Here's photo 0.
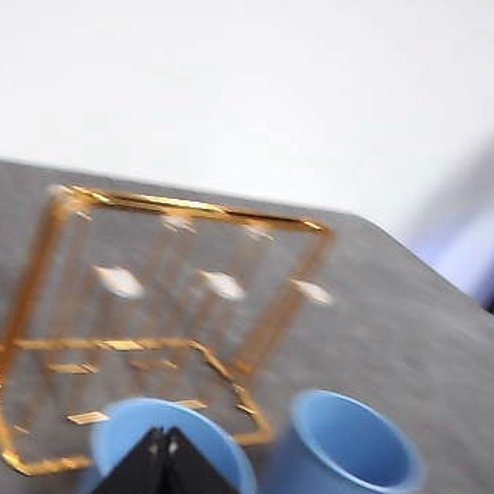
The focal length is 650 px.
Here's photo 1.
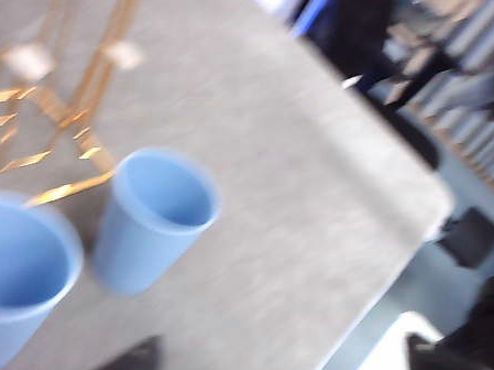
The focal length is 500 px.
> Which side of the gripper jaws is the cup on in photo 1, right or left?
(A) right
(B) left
B
